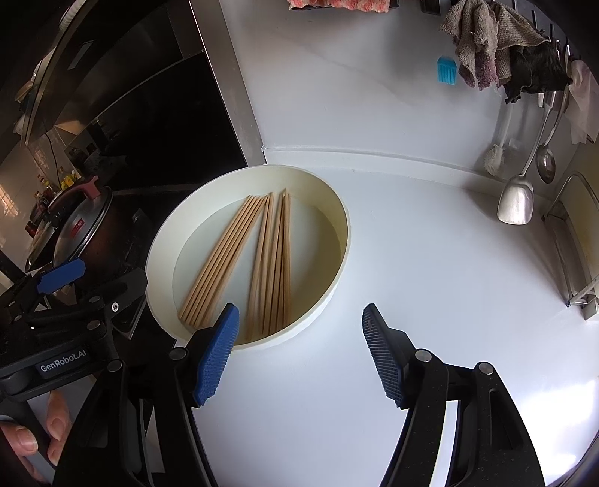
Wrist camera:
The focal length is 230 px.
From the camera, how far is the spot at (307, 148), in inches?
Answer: The spot at (307, 148) is at a depth of 17.1 in.
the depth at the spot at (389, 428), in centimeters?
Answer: Relative to the camera, the spot at (389, 428) sits at a depth of 19.3 cm.
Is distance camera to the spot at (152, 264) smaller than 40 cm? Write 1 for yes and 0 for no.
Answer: 1
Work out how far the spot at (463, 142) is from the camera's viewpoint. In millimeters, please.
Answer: Seen from the camera, the spot at (463, 142) lies at a depth of 306 mm.
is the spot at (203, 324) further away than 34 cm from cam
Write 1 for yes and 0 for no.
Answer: 0
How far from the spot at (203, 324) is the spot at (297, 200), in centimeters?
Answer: The estimated distance from the spot at (203, 324) to the spot at (297, 200) is 23.6 cm.
